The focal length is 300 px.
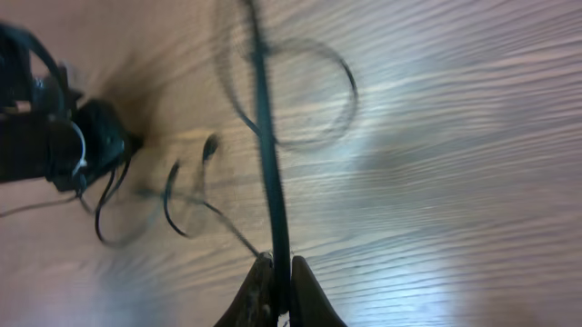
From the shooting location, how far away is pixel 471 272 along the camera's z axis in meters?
0.315

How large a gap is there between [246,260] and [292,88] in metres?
0.230

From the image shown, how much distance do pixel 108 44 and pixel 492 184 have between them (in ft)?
1.690

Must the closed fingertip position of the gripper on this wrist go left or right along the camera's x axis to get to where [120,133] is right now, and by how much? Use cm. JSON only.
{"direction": "left", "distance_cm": 18.0}

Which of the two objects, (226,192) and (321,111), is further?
(226,192)

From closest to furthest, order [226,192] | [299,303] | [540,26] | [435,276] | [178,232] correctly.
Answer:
[299,303], [540,26], [435,276], [226,192], [178,232]

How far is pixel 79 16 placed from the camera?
16.68 inches

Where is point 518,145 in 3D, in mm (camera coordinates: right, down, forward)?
(229, -16, 291)

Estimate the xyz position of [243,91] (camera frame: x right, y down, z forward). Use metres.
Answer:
(-0.056, -0.088, 0.366)

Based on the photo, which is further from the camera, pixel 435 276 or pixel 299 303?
pixel 435 276

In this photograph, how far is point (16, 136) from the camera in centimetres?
24.0

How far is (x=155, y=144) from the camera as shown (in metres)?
0.412

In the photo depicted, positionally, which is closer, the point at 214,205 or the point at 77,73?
the point at 214,205

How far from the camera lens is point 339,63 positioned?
0.330 metres

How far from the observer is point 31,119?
0.846 feet

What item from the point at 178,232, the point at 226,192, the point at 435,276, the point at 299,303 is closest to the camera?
the point at 299,303

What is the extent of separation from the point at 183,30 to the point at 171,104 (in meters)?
0.096

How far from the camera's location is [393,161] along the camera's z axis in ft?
1.069

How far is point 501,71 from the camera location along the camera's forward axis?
28.8 cm

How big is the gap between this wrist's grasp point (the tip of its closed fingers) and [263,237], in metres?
0.295

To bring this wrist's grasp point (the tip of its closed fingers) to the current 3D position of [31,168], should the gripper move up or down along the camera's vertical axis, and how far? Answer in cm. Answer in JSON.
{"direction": "up", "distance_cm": 2.9}

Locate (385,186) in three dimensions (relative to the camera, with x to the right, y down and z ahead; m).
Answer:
(0.109, 0.028, 0.332)

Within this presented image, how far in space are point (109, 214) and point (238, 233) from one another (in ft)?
0.715

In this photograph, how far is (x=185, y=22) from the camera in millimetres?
378

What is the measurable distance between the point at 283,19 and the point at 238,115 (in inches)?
4.93

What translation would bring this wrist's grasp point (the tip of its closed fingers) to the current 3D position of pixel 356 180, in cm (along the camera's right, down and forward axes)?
(7.8, -1.4, 24.5)

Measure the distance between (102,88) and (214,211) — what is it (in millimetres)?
246
